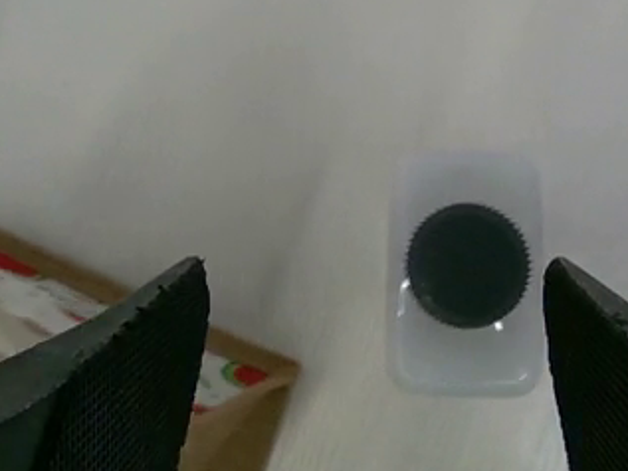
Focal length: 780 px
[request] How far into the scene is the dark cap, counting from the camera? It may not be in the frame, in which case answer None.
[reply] 8.3 inches
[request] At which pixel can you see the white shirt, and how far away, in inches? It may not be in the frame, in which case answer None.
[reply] None
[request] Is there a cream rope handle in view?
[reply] nope
